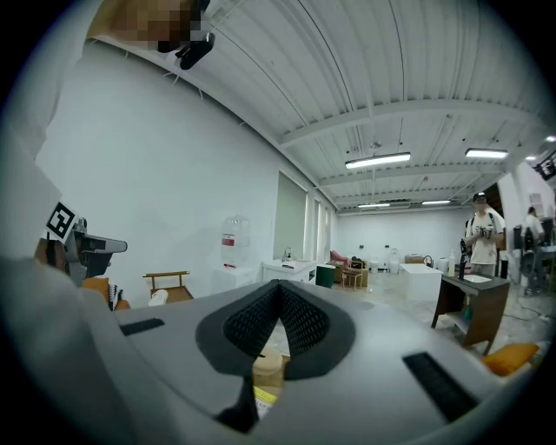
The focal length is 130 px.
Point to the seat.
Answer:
(271, 366)

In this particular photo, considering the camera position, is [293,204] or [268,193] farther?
[293,204]

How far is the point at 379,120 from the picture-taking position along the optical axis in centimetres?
128.2

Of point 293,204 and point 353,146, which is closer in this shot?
point 353,146

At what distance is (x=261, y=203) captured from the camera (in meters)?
1.977

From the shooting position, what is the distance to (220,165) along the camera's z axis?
1.430m

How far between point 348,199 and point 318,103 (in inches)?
158.22

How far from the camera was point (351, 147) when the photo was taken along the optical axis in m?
2.230

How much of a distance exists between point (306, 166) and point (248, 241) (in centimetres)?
251.8

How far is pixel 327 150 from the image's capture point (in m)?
2.453

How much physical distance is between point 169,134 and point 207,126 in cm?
47.4

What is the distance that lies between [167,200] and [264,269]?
152.1 cm

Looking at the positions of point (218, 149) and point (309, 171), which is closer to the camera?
point (218, 149)

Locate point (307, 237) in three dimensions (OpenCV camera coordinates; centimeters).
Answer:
(73.9, 56.7, 352.7)

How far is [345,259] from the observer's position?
472.3 cm

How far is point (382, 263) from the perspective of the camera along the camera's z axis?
14.641 ft

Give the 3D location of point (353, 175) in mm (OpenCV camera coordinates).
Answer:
(1975, -1133, 3206)

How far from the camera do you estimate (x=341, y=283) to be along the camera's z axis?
3308mm
